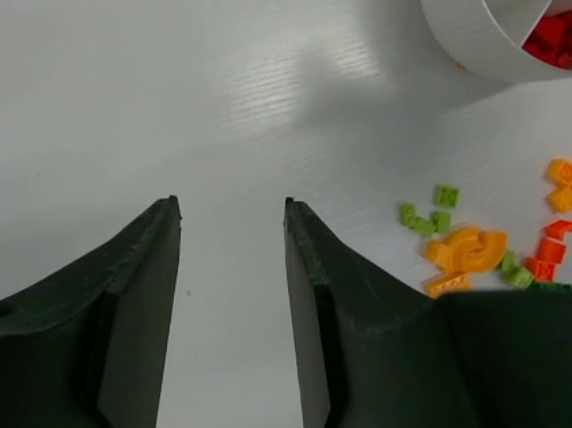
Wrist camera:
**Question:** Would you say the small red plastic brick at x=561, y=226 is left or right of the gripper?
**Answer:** Right

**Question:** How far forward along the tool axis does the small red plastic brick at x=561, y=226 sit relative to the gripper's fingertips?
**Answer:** 133 mm

